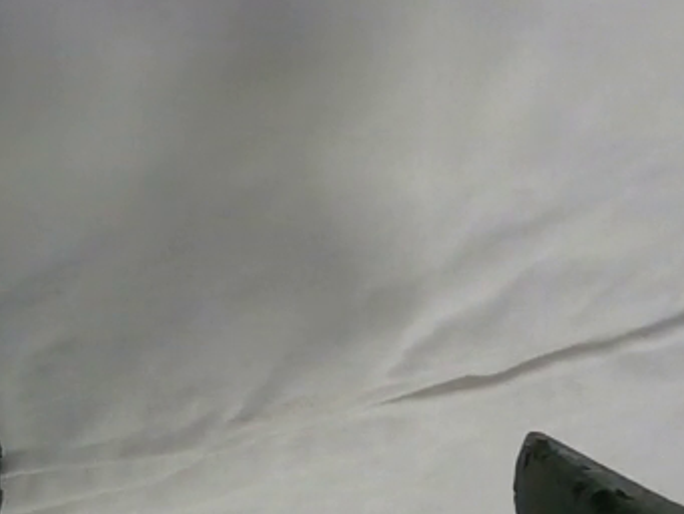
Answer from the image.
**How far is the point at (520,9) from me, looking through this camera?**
6.5 inches

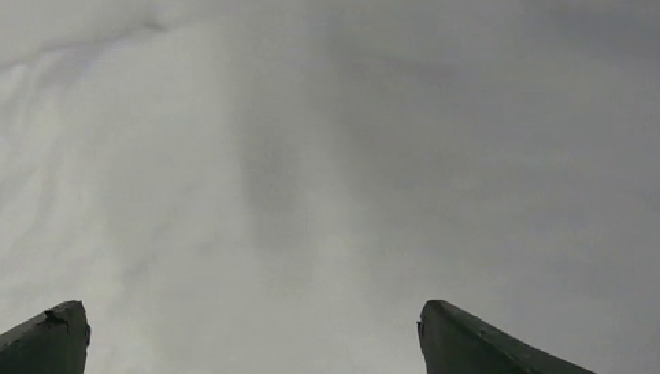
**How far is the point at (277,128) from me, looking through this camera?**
9.0 inches

